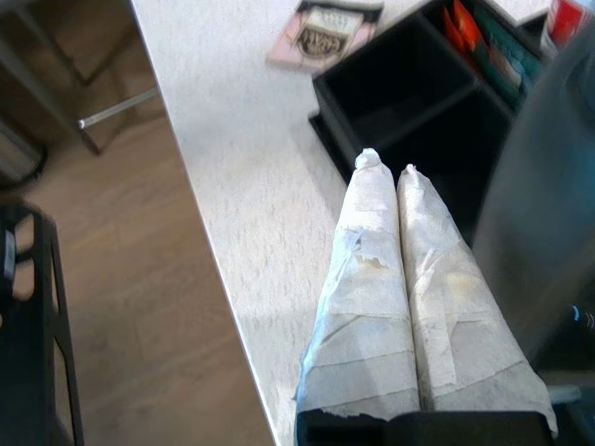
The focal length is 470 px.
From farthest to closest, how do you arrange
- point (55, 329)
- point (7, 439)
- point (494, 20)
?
point (55, 329)
point (7, 439)
point (494, 20)

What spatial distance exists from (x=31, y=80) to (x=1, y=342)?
1.26 m

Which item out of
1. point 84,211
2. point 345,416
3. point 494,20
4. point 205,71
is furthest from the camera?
point 84,211

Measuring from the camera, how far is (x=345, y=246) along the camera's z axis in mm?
101

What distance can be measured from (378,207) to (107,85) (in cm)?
181.2

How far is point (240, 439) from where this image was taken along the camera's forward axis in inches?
40.62

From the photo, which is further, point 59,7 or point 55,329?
point 59,7

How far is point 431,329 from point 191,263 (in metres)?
1.25

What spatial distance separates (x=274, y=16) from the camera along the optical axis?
46.8 cm

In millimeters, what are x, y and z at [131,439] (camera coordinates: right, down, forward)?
(-369, 489, 1103)

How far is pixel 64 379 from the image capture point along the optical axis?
362 millimetres

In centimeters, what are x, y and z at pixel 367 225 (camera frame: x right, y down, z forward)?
(1.6, 0.1, 10.5)

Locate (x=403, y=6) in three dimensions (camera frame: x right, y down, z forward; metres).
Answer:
(0.101, -0.206, 0.428)

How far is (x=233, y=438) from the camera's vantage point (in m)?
1.04

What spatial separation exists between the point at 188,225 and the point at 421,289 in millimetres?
1308

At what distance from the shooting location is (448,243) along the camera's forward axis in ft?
0.33

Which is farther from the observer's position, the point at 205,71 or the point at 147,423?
the point at 147,423

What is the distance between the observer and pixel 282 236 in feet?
1.08

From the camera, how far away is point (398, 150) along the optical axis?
29.8cm

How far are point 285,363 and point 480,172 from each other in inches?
7.43

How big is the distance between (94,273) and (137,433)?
1.523 ft

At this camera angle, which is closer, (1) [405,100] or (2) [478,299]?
(2) [478,299]

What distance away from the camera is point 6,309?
0.38 meters
